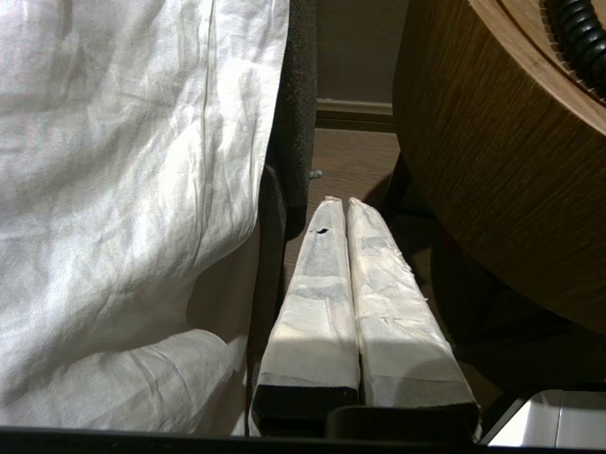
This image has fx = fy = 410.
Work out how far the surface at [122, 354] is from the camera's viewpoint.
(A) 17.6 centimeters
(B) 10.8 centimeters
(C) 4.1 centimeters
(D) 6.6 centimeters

(A) 17.6 centimeters

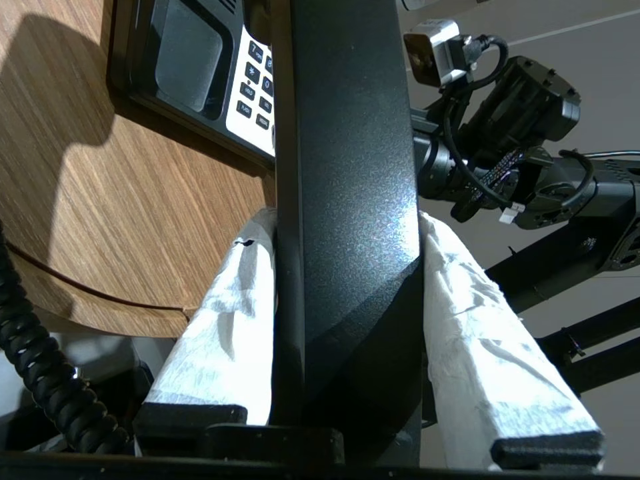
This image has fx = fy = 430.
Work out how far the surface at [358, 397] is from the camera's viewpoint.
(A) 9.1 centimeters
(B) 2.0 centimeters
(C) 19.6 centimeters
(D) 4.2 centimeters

(A) 9.1 centimeters

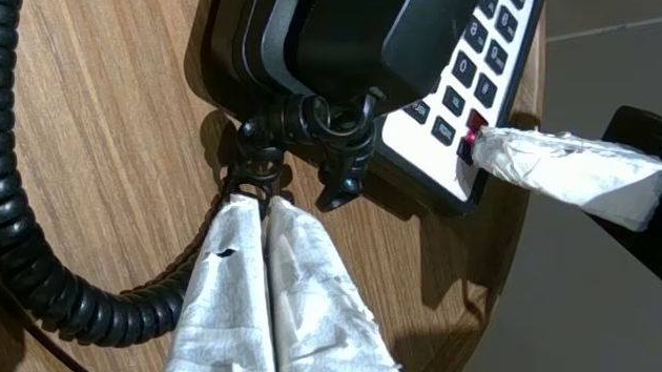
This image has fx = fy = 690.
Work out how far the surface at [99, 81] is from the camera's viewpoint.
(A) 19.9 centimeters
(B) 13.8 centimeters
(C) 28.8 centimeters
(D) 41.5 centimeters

(A) 19.9 centimeters

